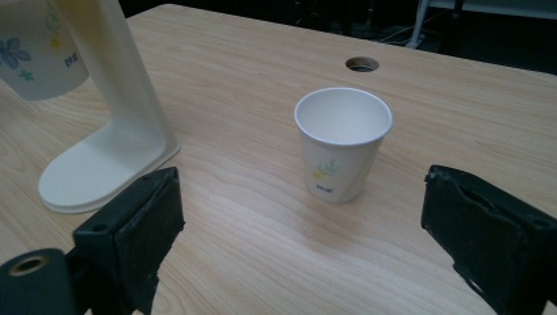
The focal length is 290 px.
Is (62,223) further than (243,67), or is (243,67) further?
(243,67)

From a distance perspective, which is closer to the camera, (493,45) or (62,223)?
(62,223)

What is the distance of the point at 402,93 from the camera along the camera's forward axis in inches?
14.81

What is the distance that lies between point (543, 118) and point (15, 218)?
566 millimetres

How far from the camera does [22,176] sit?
1.009ft

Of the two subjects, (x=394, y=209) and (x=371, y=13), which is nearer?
(x=394, y=209)

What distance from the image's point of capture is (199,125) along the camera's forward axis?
1.156 ft

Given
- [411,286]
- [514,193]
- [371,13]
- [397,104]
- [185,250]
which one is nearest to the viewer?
[411,286]

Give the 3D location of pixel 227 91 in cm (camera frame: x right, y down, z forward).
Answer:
(-7.1, -9.4, 40.6)

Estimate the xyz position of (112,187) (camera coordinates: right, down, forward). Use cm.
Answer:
(-15.9, 2.9, 27.3)

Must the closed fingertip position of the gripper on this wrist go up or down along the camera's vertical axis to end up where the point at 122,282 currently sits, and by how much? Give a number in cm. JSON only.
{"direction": "down", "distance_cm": 2.0}

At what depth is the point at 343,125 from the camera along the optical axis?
9.82 inches

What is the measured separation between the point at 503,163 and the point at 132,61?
14.30 inches

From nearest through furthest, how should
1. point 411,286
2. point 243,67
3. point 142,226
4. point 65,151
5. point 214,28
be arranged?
point 142,226 < point 411,286 < point 65,151 < point 243,67 < point 214,28

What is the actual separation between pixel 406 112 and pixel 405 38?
1996 millimetres

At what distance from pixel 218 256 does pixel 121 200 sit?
0.571 feet

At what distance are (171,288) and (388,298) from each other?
159mm

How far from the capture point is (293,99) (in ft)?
1.254

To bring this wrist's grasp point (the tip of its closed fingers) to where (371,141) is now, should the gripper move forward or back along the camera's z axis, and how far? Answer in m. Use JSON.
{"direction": "forward", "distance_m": 0.085}

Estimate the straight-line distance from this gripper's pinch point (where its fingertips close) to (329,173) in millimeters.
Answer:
119

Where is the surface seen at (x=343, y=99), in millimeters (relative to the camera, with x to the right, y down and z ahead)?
(55, -49, 241)

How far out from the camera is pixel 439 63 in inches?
16.82

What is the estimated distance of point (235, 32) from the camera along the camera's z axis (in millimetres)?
555

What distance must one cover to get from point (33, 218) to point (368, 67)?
0.453 meters

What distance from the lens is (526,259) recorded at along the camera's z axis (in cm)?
5.9

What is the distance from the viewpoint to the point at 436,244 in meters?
0.226

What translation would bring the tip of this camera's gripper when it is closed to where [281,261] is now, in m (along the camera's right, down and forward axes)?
(-0.006, 0.076, 0.111)
